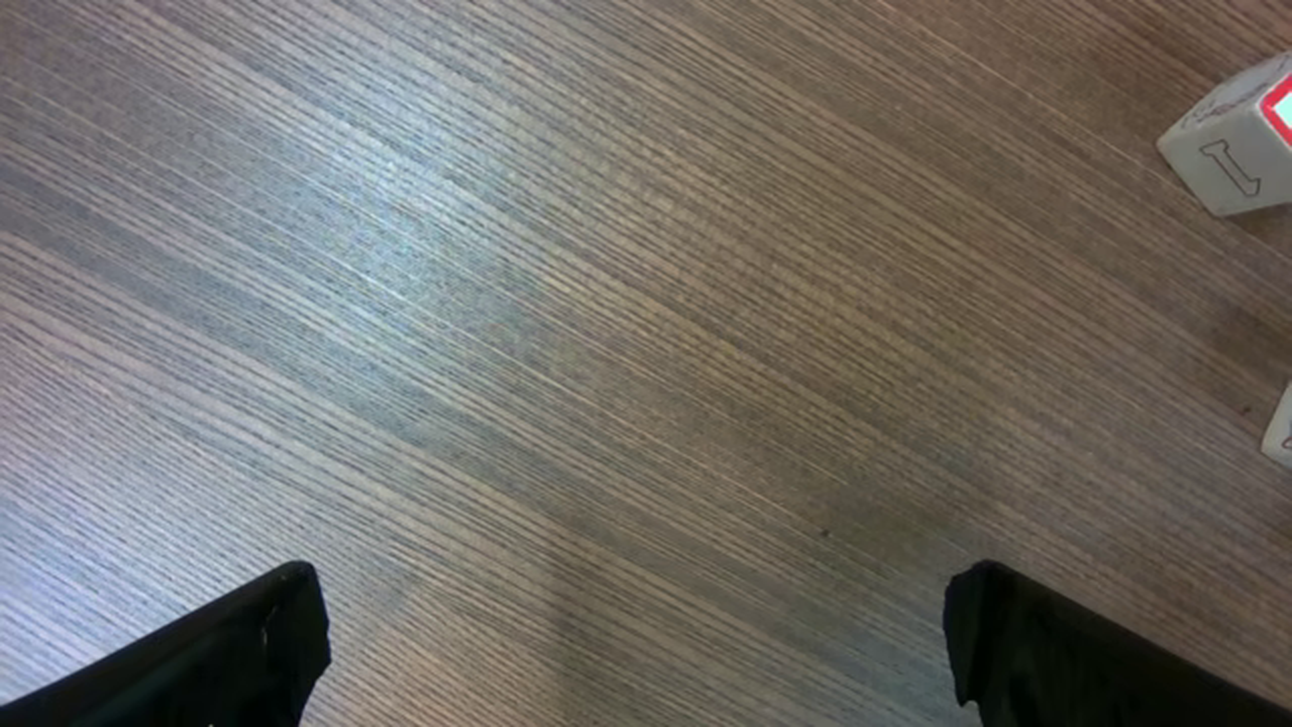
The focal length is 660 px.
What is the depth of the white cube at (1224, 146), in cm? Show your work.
Real size ≈ 3.8 cm
Edges: (1224, 81), (1224, 217)
Size in pixels = 217 - 81 = 136 px
Depth = focal length × real size / size in pixels = 660 × 3.8 / 136 = 18.4 cm
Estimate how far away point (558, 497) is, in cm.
19.0
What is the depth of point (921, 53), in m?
0.194
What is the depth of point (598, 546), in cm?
19.1
